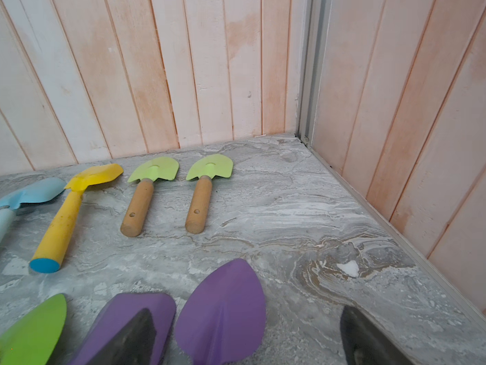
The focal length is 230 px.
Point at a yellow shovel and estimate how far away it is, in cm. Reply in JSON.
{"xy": [49, 253], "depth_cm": 23.9}
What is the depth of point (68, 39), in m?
0.360
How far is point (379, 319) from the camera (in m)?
0.199
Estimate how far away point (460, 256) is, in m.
0.258
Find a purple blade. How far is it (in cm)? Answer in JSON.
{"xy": [221, 323], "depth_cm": 17.2}
